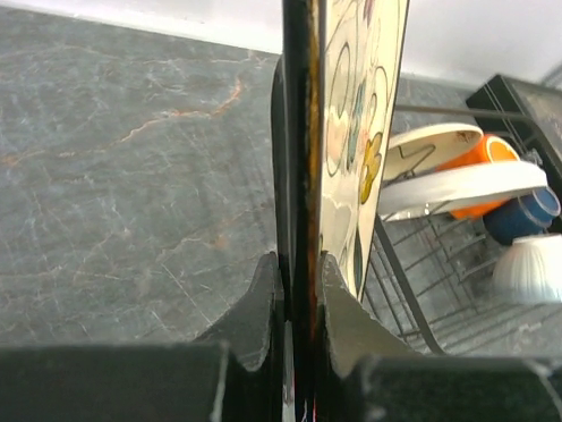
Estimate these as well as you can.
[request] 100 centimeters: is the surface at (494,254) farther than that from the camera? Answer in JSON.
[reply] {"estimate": false}
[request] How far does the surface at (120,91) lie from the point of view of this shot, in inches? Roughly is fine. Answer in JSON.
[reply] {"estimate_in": 18}
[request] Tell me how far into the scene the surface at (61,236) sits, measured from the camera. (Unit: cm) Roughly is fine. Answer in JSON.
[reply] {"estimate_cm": 36}
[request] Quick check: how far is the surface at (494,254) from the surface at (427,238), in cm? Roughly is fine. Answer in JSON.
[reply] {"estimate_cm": 13}
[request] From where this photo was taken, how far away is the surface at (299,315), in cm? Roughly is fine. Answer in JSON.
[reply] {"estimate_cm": 10}
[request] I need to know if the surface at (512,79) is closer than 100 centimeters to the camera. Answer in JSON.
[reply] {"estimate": true}
